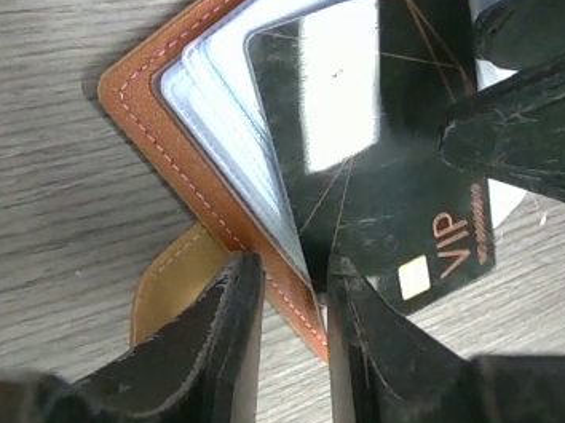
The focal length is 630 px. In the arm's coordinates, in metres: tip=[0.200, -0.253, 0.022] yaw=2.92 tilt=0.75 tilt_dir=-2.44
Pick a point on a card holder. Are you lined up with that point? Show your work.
Card holder: at (136, 88)
Spot straight below the gripper: (290, 267)
Gap right in the image ≈ -0.033 m
Gap up in the image ≈ 0.045 m
Image right, in the arm's axes = (cos(yaw), sin(yaw)) = (cos(2.92), sin(2.92)) = (-0.976, 0.220)
Image up, in the arm's axes = (-sin(yaw), cos(yaw)) = (-0.220, -0.976)
Move = gap right × image right + gap up × image up = -0.033 × (-0.976, 0.220) + 0.045 × (-0.220, -0.976) = (0.022, -0.051) m
Target = tip + move = (0.200, -0.253) + (0.022, -0.051) = (0.222, -0.304) m
Length of the move = √(0.022² + (-0.051)²) = 0.056 m
Lined up (within 0.02 m)? 0.056 ≥ 0.02, so no
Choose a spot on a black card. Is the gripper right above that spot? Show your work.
Black card: at (359, 77)
Spot straight below the gripper: (290, 267)
Gap right in the image ≈ 0.015 m
Gap up in the image ≈ 0.044 m
Image right, in the arm's axes = (cos(yaw), sin(yaw)) = (cos(2.92), sin(2.92)) = (-0.976, 0.220)
Image up, in the arm's axes = (-sin(yaw), cos(yaw)) = (-0.220, -0.976)
Move = gap right × image right + gap up × image up = 0.015 × (-0.976, 0.220) + 0.044 × (-0.220, -0.976) = (-0.024, -0.040) m
Target = tip + move = (0.200, -0.253) + (-0.024, -0.040) = (0.176, -0.293) m
Length of the move = √((-0.024)² + (-0.040)²) = 0.047 m
Lined up (within 0.02 m)? 0.047 ≥ 0.02, so no
